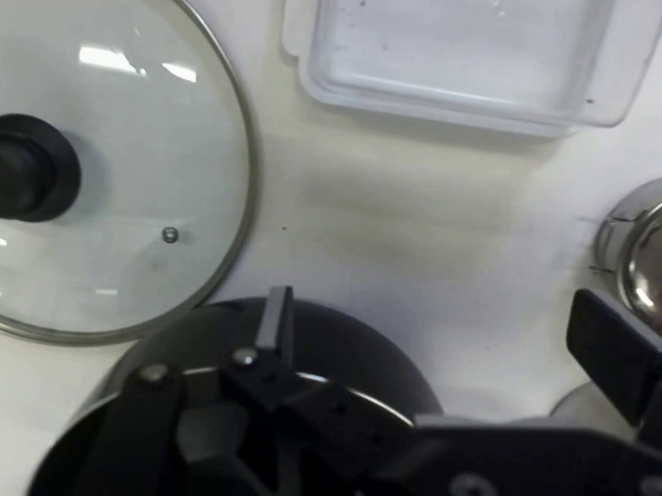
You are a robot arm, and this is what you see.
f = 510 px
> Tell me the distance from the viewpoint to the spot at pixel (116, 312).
0.348 metres.
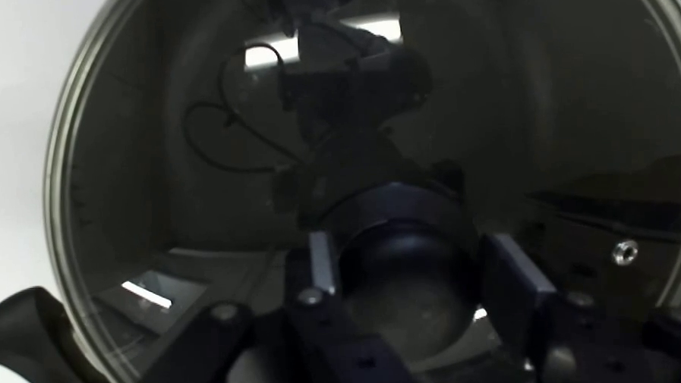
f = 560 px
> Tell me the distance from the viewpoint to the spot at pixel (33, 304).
0.234 metres.
